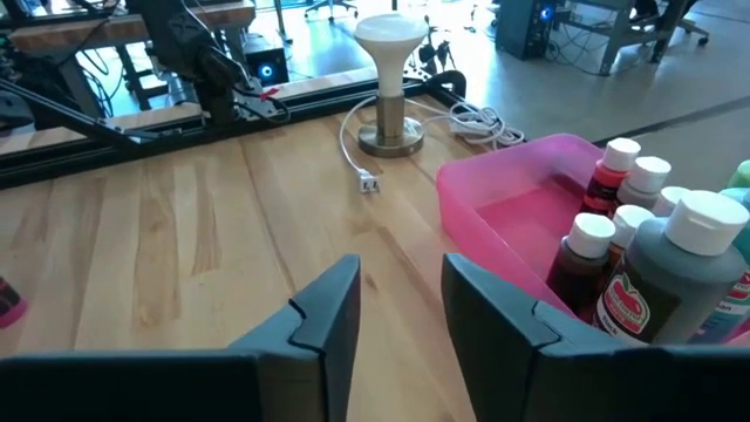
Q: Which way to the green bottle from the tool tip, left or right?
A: Right.
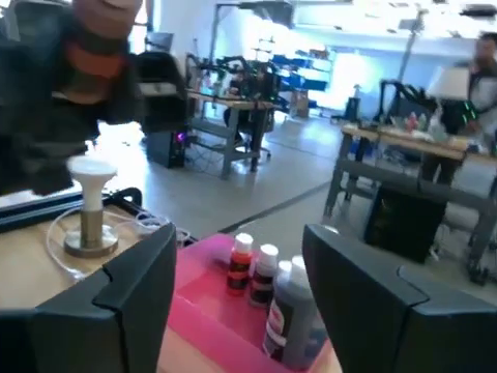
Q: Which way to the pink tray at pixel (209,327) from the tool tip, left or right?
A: Left.
